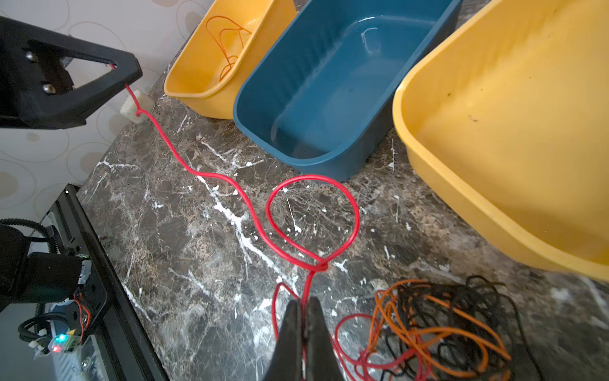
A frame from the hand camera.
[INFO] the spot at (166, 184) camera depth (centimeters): 34.9
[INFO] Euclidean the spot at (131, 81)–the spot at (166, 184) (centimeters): 18.9
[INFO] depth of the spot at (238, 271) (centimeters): 23.4
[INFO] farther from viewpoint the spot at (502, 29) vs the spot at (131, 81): spot at (131, 81)
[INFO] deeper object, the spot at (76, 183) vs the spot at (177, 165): spot at (76, 183)
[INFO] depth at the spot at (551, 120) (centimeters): 16.5
